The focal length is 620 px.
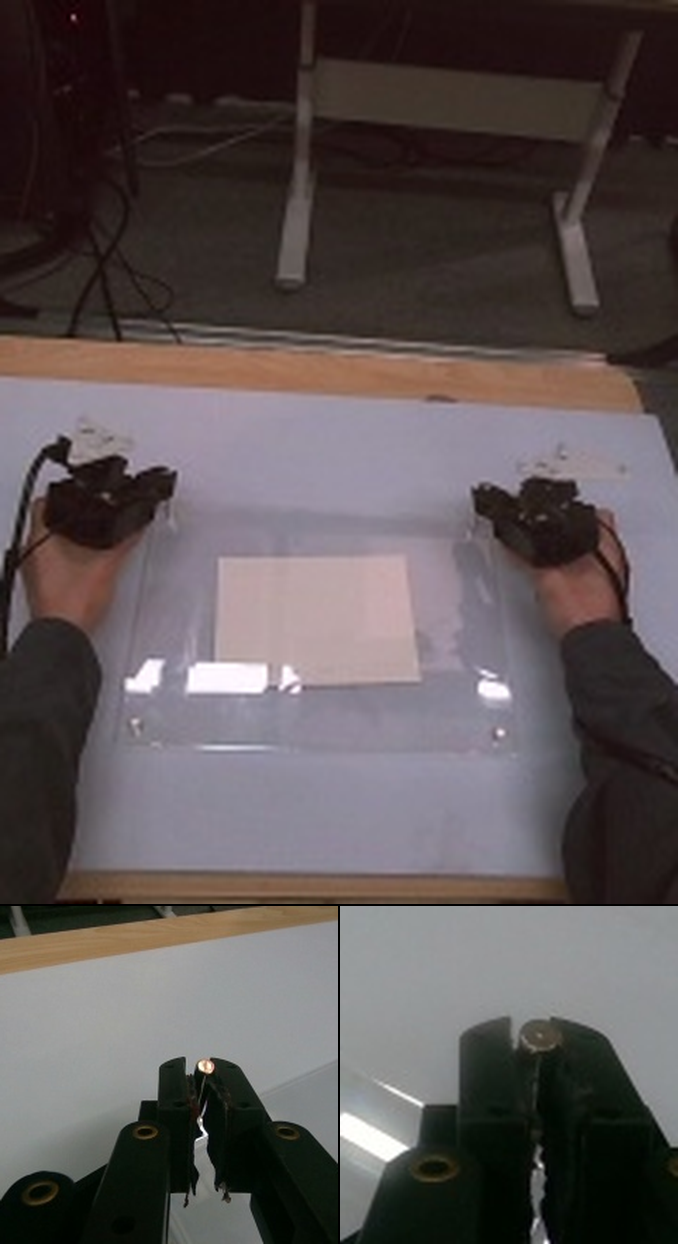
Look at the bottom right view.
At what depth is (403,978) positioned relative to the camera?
18.8 cm

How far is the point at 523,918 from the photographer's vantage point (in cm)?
20.6

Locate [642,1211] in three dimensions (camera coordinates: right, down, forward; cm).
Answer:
(1.6, 1.7, 7.7)

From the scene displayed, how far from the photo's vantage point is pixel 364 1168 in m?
0.15

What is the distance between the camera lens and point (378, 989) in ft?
0.61

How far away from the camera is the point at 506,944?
199 mm

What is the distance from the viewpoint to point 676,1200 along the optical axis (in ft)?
0.23

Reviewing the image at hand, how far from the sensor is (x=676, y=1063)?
17.2 cm

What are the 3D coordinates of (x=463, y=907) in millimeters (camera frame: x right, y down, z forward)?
(-16, -58, 209)

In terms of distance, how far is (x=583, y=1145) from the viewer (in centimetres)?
7.9

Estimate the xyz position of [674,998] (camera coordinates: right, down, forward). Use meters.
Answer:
(0.049, -0.023, 0.187)

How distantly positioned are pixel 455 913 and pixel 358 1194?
4.11 inches

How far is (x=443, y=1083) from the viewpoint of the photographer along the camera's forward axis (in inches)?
6.52

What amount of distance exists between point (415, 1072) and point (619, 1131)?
0.10 m

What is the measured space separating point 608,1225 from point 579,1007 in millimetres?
109

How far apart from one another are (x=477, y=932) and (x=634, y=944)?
51 mm

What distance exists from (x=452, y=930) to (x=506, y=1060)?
0.12 metres
